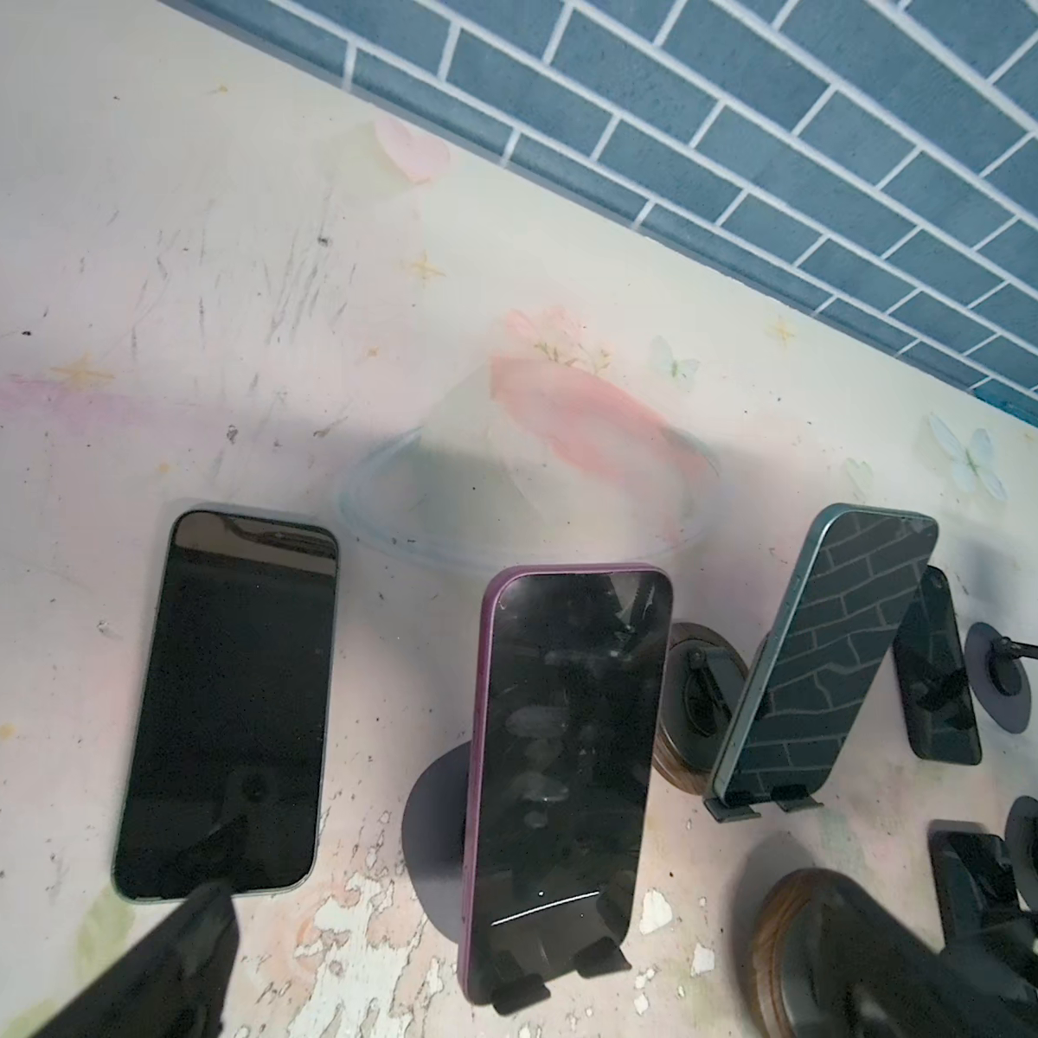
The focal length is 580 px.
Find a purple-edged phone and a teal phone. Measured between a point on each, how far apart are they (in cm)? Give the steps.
Purple-edged phone: at (573, 636), depth ~ 18.8 cm
Teal phone: at (867, 549), depth ~ 25.1 cm
Gap in the image plane ~ 13.6 cm
Depth gap = 25.1 - 18.8 = 6.3 cm
Straight-line distance = sqrt(gap in the image plane**2 + depth gap**2) = sqrt(13.6**2 + 6.3**2) = 15.0 cm
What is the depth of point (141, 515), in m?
0.261
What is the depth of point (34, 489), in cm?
24.8
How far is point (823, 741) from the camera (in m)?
0.295
